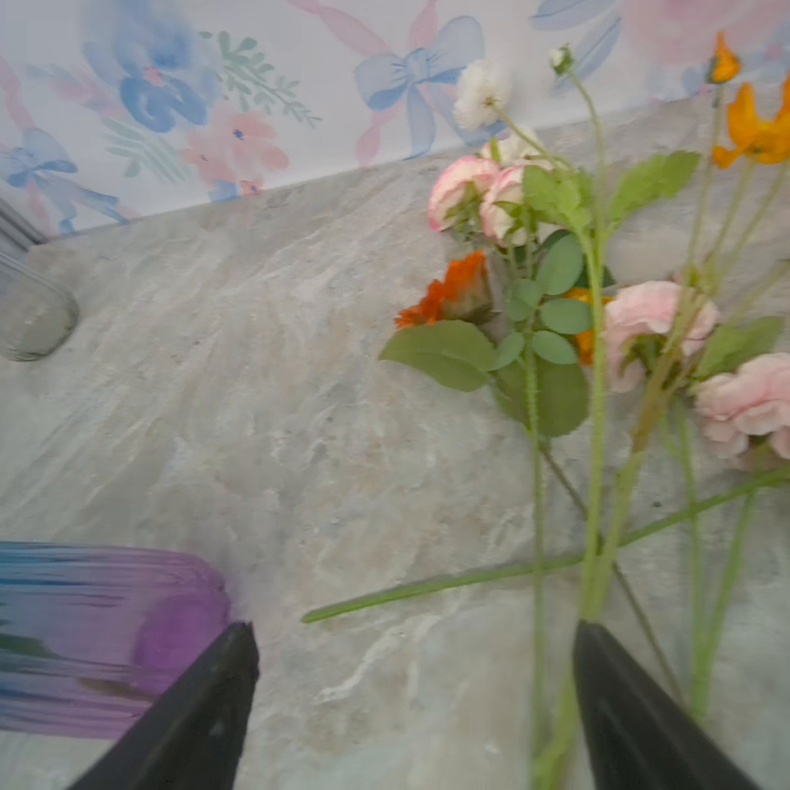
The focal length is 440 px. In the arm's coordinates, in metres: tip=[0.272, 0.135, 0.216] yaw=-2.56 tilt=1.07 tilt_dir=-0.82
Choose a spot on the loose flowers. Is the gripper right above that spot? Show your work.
Loose flowers: at (648, 321)
Where the gripper would land: (509, 679)
Gap right in the picture ≈ 0.115 m
Gap up in the picture ≈ 0.179 m
Picture right, in the arm's axes = (cos(yaw), sin(yaw)) = (cos(-2.56), sin(-2.56)) = (-0.836, -0.549)
Picture up, in the arm's axes = (-sin(yaw), cos(yaw)) = (0.549, -0.836)
Move = gap right × picture right + gap up × picture up = 0.115 × (-0.836, -0.549) + 0.179 × (0.549, -0.836) = (0.002, -0.213) m
Goal = tip + move = (0.272, 0.135) + (0.002, -0.213) = (0.274, -0.078) m
Distance to move = √(0.002² + (-0.213)²) = 0.213 m
Lined up (within 0.02 m)? 0.213 ≥ 0.02, so no
